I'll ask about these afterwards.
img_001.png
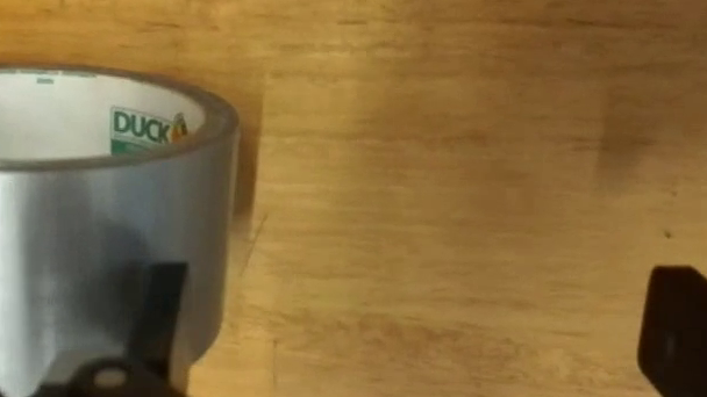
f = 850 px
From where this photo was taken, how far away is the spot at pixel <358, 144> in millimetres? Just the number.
221
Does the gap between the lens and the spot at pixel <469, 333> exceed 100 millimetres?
Yep.
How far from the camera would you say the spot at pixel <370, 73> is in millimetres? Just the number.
215
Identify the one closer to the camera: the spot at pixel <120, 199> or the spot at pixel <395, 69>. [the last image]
spot at pixel <120, 199>
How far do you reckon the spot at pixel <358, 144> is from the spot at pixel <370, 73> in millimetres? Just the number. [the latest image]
19
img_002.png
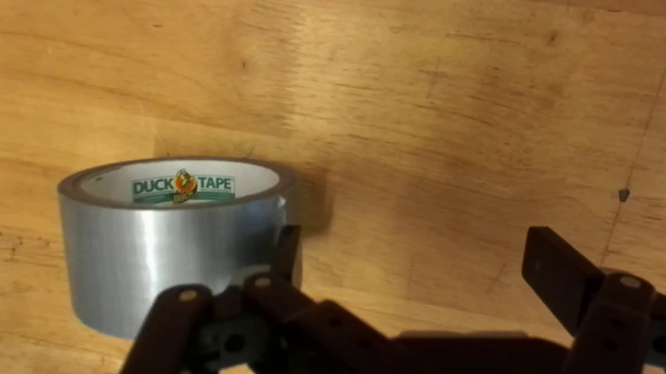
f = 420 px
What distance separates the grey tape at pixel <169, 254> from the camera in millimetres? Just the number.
138
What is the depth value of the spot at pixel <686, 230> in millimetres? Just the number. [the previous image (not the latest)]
222
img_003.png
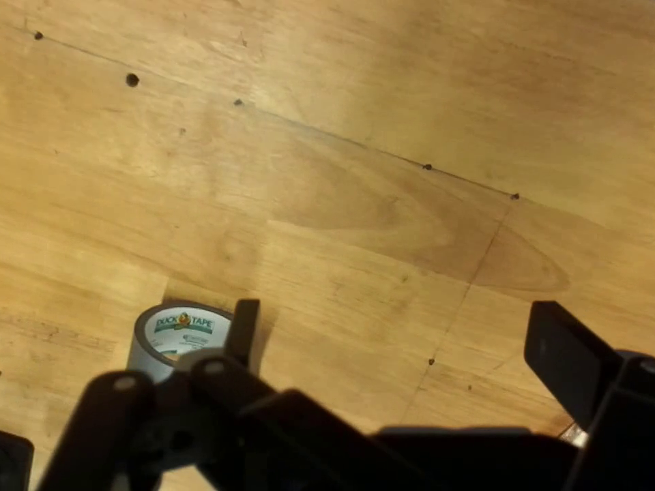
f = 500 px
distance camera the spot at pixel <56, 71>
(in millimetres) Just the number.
352
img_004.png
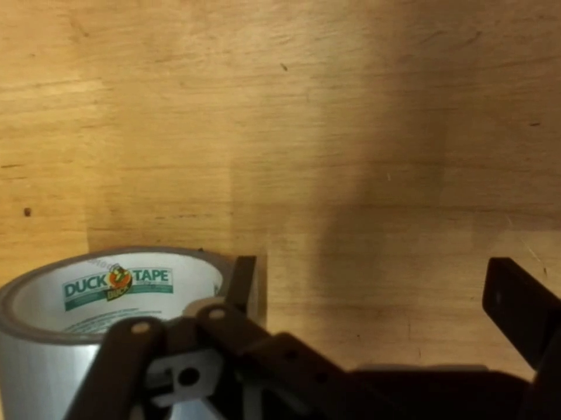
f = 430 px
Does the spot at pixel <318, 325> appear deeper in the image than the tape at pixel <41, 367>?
Yep.
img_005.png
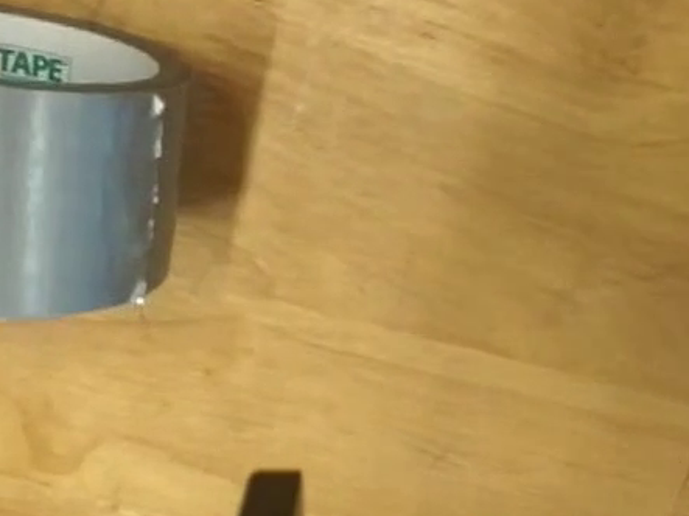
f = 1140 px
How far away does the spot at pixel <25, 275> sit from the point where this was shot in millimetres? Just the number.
235
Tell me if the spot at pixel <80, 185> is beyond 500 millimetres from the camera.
Nope.
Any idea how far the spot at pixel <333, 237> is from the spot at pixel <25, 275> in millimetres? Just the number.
96
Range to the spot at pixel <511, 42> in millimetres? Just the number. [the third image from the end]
338
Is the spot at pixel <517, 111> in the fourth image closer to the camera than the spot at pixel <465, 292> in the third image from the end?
Yep.
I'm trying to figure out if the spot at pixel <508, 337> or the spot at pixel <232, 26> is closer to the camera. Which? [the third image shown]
spot at pixel <232, 26>
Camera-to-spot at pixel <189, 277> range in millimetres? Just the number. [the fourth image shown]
200
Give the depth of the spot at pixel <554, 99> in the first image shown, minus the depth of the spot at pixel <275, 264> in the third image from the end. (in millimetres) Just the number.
-190
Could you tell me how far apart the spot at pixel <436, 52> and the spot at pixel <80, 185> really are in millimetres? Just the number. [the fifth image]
100
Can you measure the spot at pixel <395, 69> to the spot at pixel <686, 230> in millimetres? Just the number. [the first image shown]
82
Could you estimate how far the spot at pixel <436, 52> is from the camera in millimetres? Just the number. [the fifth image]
289
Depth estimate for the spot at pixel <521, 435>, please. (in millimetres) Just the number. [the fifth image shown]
317
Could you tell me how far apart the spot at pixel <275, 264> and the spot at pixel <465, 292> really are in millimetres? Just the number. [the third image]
153
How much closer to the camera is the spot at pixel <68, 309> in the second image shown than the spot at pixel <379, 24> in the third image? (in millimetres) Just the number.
80
